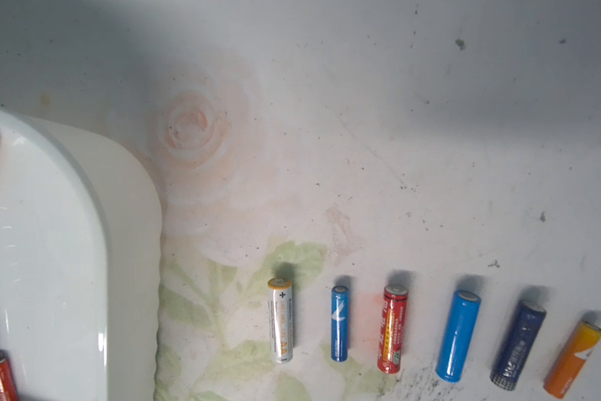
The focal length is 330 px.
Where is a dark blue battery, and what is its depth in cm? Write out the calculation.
Pixel: (531, 313)
Opposite edges: (499, 387), (535, 303)
Size in the image = √((535 − 499)² + (387 − 303)²) = 91 px
Actual size ≈ 5.1 cm
Distance from the camera = focal length × actual size ÷ size in the image = 330 × 5.1 ÷ 91 = 18.5 cm
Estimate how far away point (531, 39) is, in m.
0.153
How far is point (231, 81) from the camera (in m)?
0.177
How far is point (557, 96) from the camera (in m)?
0.158
